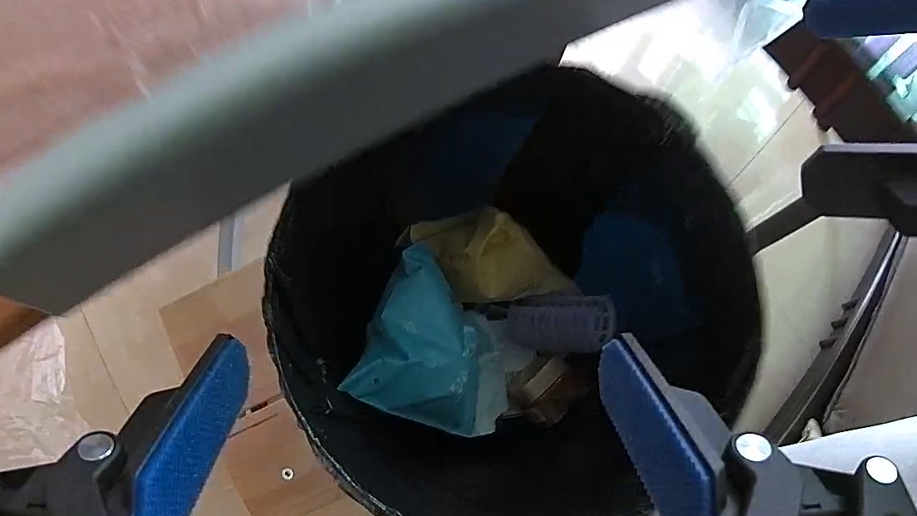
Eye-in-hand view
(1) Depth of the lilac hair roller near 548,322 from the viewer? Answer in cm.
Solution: 30.7 centimetres
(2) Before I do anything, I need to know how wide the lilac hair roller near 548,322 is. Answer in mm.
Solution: 38 millimetres
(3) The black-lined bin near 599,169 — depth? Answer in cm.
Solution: 27.5 centimetres
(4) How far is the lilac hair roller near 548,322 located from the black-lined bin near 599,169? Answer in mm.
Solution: 100 millimetres
